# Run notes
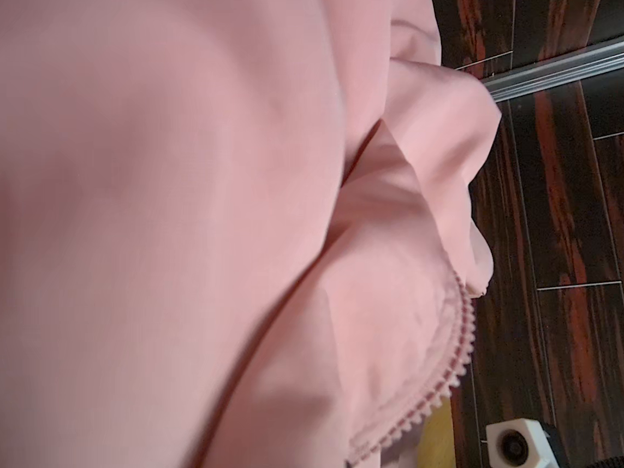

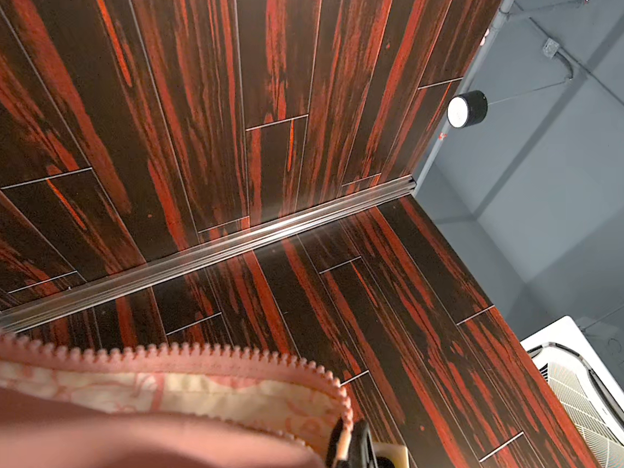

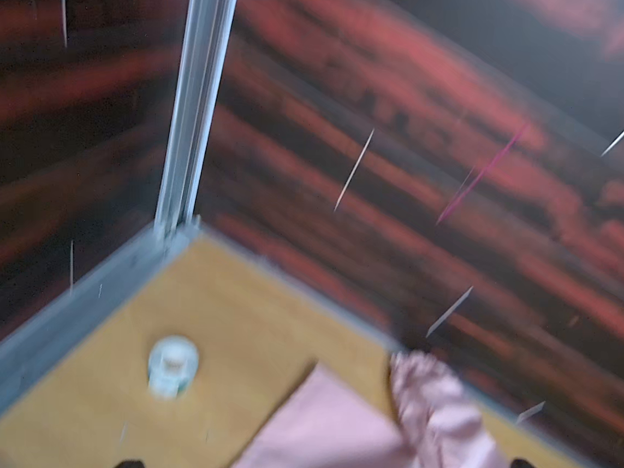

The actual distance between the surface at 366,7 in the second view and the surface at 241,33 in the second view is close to 7 inches.
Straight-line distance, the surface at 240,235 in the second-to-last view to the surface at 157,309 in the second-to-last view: 9 inches.
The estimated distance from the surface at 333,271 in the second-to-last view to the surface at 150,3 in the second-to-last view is 22 inches.
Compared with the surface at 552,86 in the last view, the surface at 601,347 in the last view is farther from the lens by 4 inches.
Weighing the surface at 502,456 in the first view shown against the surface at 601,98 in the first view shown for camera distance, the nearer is the surface at 502,456 in the first view shown.
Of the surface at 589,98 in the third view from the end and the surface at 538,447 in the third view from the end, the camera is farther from the surface at 589,98 in the third view from the end.
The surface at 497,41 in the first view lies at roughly 24 inches from the camera.
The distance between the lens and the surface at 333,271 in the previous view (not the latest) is 32 inches.
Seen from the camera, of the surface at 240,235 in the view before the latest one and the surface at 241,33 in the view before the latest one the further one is the surface at 240,235 in the view before the latest one.
